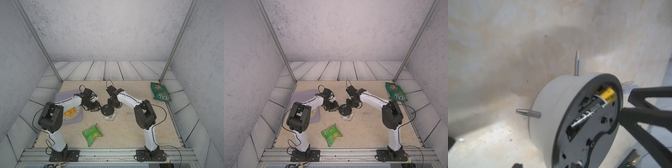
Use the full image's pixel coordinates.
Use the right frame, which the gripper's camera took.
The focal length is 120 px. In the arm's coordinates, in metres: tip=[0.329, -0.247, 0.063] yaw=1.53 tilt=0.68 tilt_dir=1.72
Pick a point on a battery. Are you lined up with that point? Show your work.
Battery: pixel (585, 116)
Spot straight below the gripper: (515, 134)
Error right in the picture ≈ 0.042 m
Error up in the picture ≈ 0.029 m
Picture right, in the arm's axes = (cos(yaw), sin(yaw)) = (cos(1.53), sin(1.53)) = (0.041, 0.999)
Picture up, in the arm's axes = (-sin(yaw), cos(yaw)) = (-0.999, 0.041)
Move = error right · picture right + error up · picture up = 0.042 · (0.041, 0.999) + 0.029 · (-0.999, 0.041) = (-0.027, 0.043) m
New position = tip + move = (0.329, -0.247) + (-0.027, 0.043) = (0.302, -0.204) m
Distance to move = √((-0.027)² + 0.043²) = 0.051 m
Lined up (within 0.02 m)? 0.051 ≥ 0.02, so no
